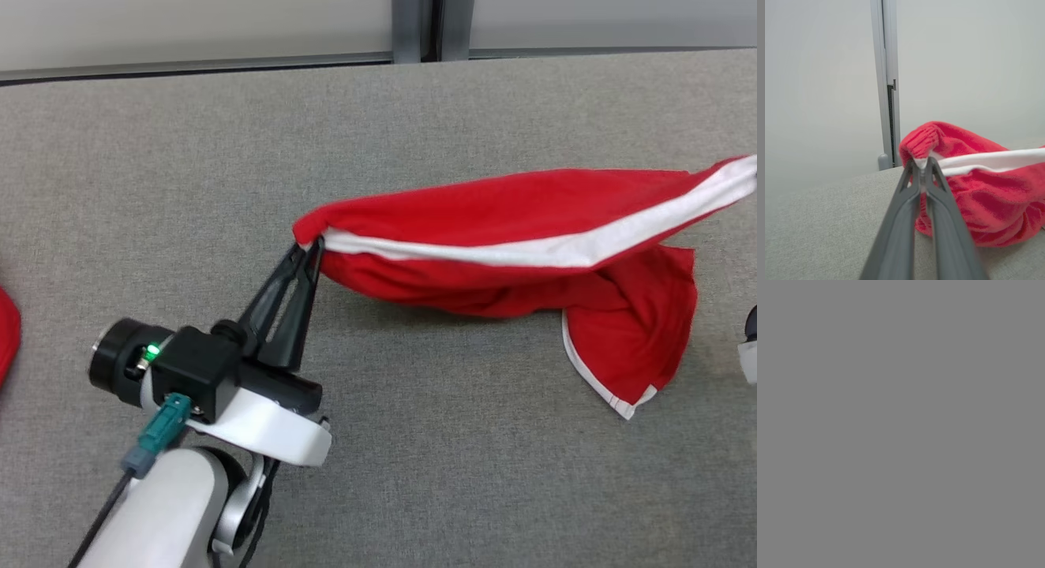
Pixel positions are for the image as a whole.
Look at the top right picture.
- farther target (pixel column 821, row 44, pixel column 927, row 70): Pixel column 927, row 70.
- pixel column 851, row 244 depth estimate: 10.2 in.
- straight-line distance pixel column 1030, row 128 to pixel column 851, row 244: 39.0 in.
